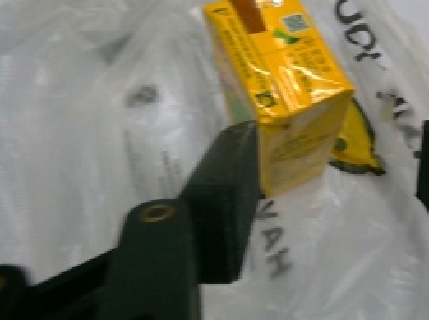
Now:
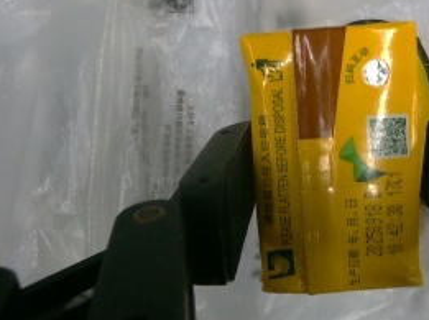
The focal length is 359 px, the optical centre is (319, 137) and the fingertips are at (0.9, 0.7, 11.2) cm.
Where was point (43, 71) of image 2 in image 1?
[58, 157]
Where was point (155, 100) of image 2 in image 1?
[146, 161]
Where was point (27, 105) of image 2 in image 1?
[50, 181]
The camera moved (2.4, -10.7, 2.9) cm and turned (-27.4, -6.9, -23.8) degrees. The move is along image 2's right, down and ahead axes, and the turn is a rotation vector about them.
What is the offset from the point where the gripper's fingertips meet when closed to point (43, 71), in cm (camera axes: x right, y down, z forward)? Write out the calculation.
In image 1: (58, 157)
Lens distortion: small
With the camera's turn undone = (58, 157) rotated by (27.4, 6.9, 23.8) degrees = (134, -128)
Disparity in y = -128 - 71 = -199 px
Pixels from centre = -128 - 137 = -265 px
Depth = (focal length * move down - pixels from centre * move ahead) / disparity = (359 * (-10.7) - (-265) * 2.9) / (-199) = (-3841.3 - (-768.5)) / (-199) = -3072.8 / (-199) = 15.4 cm
Right of the camera ~ -12.0 cm
Down from the camera ~ -2.9 cm
From the fingertips = (right, down, depth) - fingertips = (-12.0, -2.9, 15.4) - (0.9, 0.7, 11.2) = (-12.9, -3.6, 4.2) cm
Between the fingers? no
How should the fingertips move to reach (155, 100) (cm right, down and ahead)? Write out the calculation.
In image 1: (146, 161)
Lens distortion: small
With the camera's turn undone = (146, 161) rotated by (27.4, 6.9, 23.8) degrees = (220, -84)
Disparity in y = -84 - 100 = -184 px
Pixels from centre = -84 - 137 = -221 px
Depth = (focal length * move down - pixels from centre * move ahead) / disparity = (359 * (-10.7) - (-221) * 2.9) / (-184) = (-3841.3 - (-640.9)) / (-184) = -3200.4 / (-184) = 17.4 cm
Right of the camera = (x - centre x) * depth / focal length = (155 - 319) * 17.4 / 359 = -7.9 cm
Down from the camera = (y - centre y) * depth / focal length = (100 - 137) * 17.4 / 359 = -1.8 cm
From the fingertips = (right, down, depth) - fingertips = (-7.9, -1.8, 17.4) - (0.9, 0.7, 11.2) = (-8.8, -2.5, 6.2) cm
Between the fingers? no
